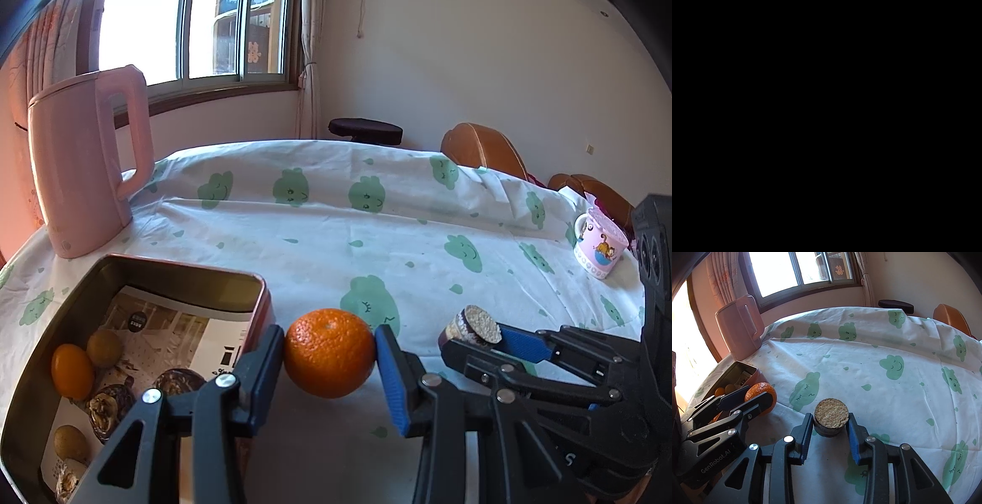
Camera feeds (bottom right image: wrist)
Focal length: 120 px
**camera to the surface at (887, 412) longer than camera to the surface at (748, 405)? Answer yes or no.**
yes

**Between the surface at (841, 473) and the cloth at (865, 360), how much farther out is the latter? A rough figure will do.**
approx. 0.10 m

**Is the surface at (798, 311) or the cut stub at (831, 420) the nearer one?**
the cut stub at (831, 420)

**Estimate depth: the surface at (814, 397). A rough figure will do.**
approx. 0.16 m

**Depth reading at the surface at (794, 446)? A rough figure will do.**
approx. 0.07 m

**What's the range from the camera to the surface at (788, 331)? A rough figure will do.**
approx. 0.32 m

**Estimate, in the real 3D scene, the distance from the cloth at (865, 360) to the cut stub at (831, 420). A rough figure will do.**
approx. 0.13 m

